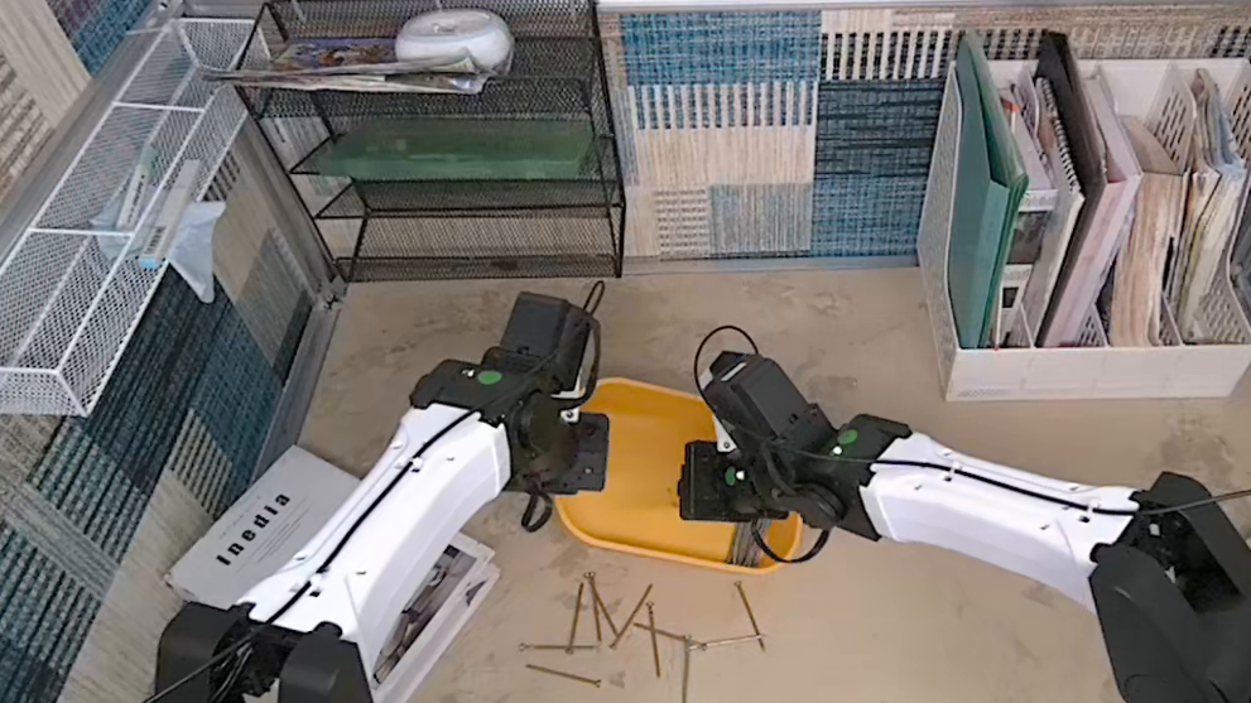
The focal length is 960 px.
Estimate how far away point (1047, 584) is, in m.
0.576
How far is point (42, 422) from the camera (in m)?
0.768
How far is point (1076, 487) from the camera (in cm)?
57.0
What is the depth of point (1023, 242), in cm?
98.7
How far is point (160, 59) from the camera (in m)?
0.892
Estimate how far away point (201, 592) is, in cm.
91.7
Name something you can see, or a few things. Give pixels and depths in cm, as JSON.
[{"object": "white file organizer box", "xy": [1083, 220], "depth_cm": 90.1}, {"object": "black wire mesh shelf", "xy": [423, 136], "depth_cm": 109.5}, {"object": "white round object on shelf", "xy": [481, 38], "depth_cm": 90.1}, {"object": "green folder", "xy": [984, 178], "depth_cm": 86.6}, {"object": "steel nail", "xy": [548, 669], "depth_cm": 90.0}]
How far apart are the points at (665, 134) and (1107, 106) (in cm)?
48.7
